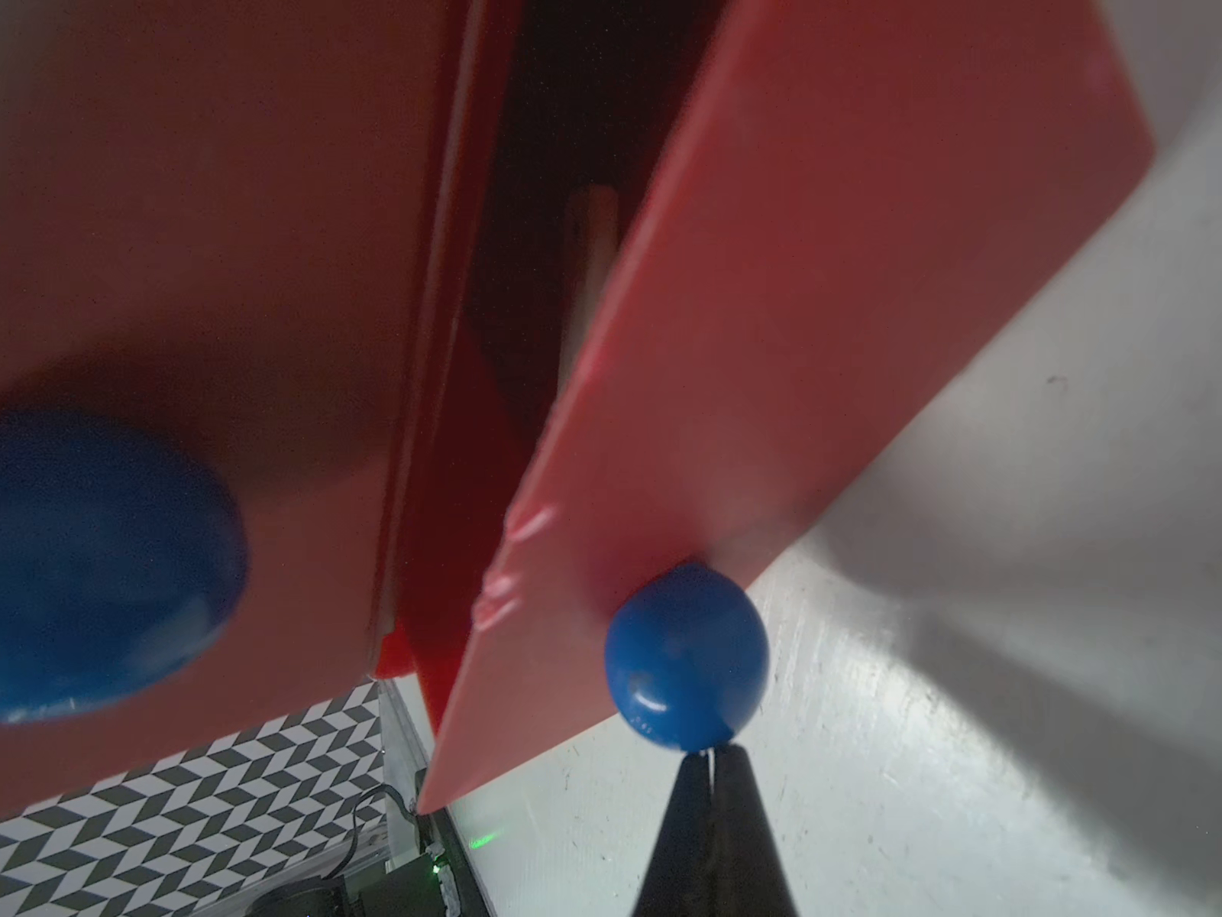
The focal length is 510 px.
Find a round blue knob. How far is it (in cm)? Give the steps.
Position in the image: (686, 660)
Edges: (617, 705), (760, 619)
Size in pixels = √((760 - 617)² + (705 - 619)²) = 167 px
Actual size ≈ 2.8 cm
Distance = focal length · actual size / size in pixels = 510 · 2.8 / 167 = 8.6 cm
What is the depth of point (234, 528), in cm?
6.1
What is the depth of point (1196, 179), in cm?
6.2
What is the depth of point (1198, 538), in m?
0.066
